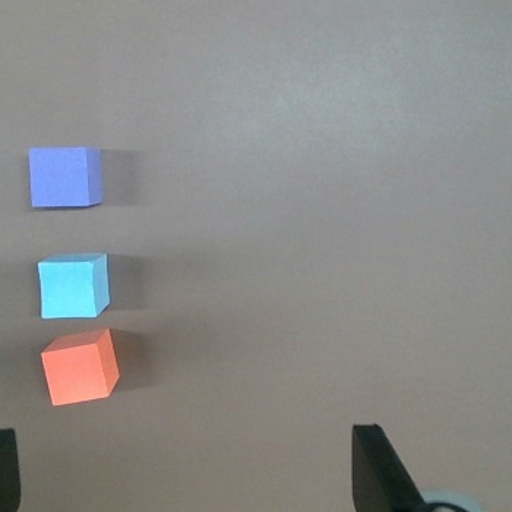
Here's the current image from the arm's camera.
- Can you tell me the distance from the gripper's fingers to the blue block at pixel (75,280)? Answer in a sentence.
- Distance from the claw tips to the blue block at pixel (75,280) is estimated at 0.446 m.
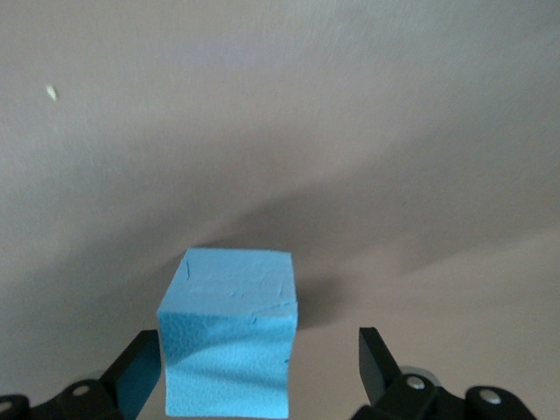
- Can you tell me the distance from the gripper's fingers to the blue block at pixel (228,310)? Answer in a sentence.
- Distance from the claw tips to the blue block at pixel (228,310) is estimated at 0.036 m.
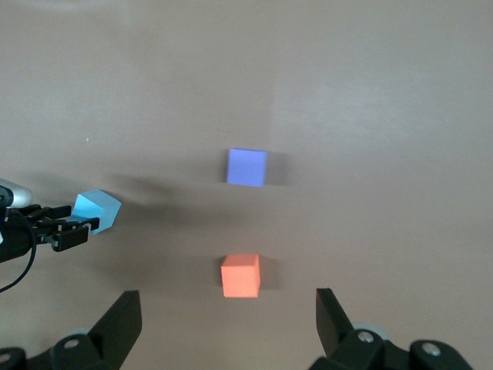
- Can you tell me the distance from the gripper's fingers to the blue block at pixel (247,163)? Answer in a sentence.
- Distance from the claw tips to the blue block at pixel (247,163) is estimated at 0.359 m.
